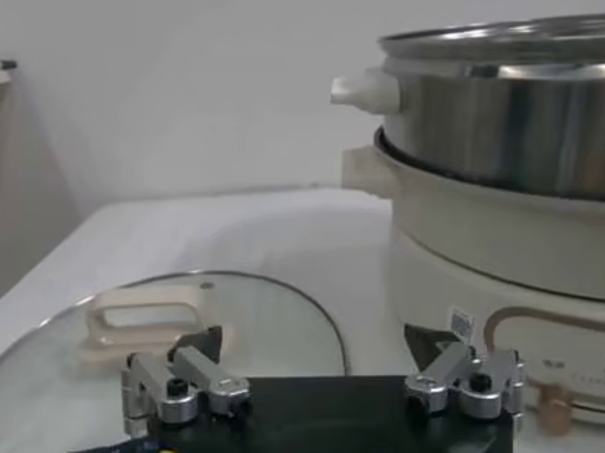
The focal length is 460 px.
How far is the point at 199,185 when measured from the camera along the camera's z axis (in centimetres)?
69.7

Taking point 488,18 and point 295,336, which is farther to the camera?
point 488,18

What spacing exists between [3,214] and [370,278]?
1.997 ft

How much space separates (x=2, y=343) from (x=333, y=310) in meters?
0.29

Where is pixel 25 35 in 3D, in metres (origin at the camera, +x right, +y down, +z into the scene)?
(-0.378, -0.261, 0.608)

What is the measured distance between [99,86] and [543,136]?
1.974 feet

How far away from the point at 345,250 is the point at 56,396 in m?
0.31

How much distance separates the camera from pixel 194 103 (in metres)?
0.65

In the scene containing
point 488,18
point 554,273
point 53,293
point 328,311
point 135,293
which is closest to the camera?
point 554,273

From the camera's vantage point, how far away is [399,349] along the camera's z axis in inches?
13.96

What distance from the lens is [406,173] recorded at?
29.4cm

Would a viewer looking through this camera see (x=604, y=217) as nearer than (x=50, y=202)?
Yes

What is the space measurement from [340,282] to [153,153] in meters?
0.38

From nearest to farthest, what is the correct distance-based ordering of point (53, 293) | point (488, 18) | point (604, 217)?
1. point (604, 217)
2. point (53, 293)
3. point (488, 18)

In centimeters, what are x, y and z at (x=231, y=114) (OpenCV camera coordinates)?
(-10.2, -16.0, 65.4)

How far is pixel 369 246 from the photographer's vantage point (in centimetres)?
51.2

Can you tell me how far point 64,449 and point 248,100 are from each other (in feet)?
1.60

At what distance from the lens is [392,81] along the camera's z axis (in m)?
0.29

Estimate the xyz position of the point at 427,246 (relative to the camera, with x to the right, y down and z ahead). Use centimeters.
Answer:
(8.3, 1.3, 30.7)

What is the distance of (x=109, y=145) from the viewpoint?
2.199ft

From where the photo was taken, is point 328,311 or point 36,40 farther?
point 36,40

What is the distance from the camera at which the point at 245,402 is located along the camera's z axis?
6.04 inches

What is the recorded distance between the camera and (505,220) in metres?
0.24
